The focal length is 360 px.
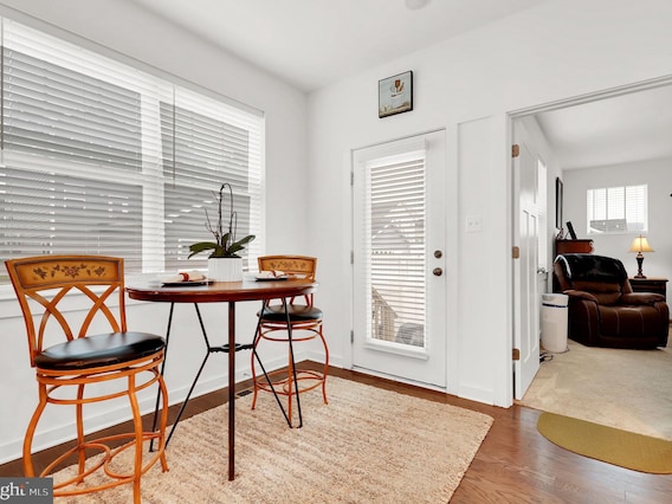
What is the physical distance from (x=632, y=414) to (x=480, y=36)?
109 inches

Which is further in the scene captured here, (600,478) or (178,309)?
(178,309)

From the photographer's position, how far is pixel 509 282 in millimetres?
2416

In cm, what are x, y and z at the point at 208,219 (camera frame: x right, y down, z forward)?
(-100, -26, 287)

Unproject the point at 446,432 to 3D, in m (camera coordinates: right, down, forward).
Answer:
(0.64, 1.05, 2.06)

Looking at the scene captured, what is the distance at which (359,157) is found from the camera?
3217 mm

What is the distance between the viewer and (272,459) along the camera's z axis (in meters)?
1.81

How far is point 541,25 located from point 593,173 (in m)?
5.08

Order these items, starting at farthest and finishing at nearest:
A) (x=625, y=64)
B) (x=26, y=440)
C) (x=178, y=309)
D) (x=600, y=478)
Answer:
(x=178, y=309), (x=625, y=64), (x=600, y=478), (x=26, y=440)

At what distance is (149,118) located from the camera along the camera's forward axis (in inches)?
99.3

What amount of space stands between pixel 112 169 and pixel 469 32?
2615 mm

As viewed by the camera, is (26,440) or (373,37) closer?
(26,440)

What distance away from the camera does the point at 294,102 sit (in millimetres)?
3541

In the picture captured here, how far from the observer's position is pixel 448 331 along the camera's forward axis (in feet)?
8.79

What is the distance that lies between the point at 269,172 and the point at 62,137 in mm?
1518

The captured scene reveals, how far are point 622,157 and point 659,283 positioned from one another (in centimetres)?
203

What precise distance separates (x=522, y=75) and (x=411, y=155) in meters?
0.93

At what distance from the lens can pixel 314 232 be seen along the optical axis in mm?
3600

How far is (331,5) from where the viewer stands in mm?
2356

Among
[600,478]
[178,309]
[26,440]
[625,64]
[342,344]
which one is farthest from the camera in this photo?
[342,344]

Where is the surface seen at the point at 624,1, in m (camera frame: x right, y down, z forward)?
(1.65, -1.43, 1.98)

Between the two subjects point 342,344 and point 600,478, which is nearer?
point 600,478

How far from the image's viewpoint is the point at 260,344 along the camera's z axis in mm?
3237
